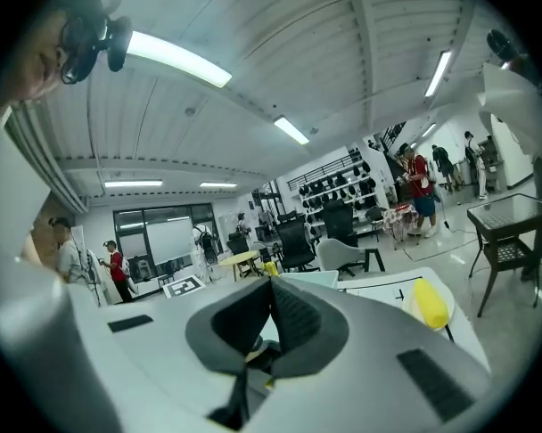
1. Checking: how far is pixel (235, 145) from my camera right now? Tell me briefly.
Around 2.6 m.
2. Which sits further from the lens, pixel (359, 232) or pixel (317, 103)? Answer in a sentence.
Pixel (359, 232) is further.
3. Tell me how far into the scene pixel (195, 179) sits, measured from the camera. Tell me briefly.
Approximately 3.3 m.
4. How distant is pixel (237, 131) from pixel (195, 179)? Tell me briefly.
Straight line: 1.9 m.
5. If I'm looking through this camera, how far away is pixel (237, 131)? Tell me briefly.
Estimated at 2.2 m.
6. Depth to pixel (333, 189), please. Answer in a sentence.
I'd say 3.0 m.
